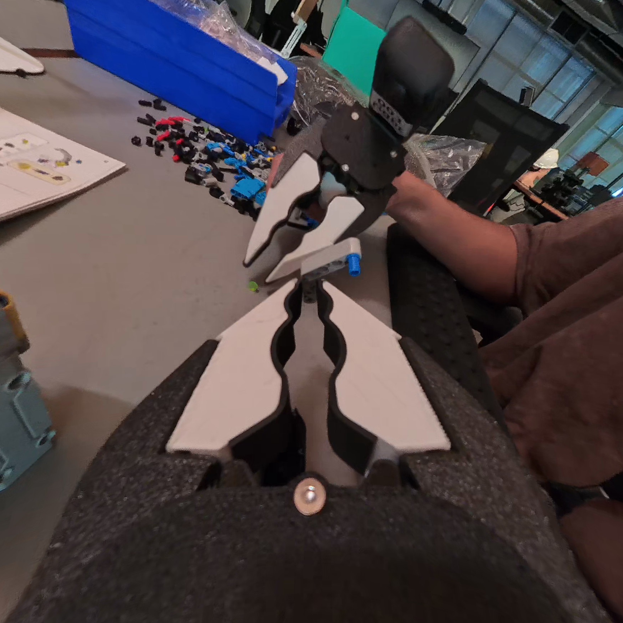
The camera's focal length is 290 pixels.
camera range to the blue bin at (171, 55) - 15.2 in.
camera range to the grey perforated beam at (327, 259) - 5.0 in.
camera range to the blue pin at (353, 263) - 4.7 in.
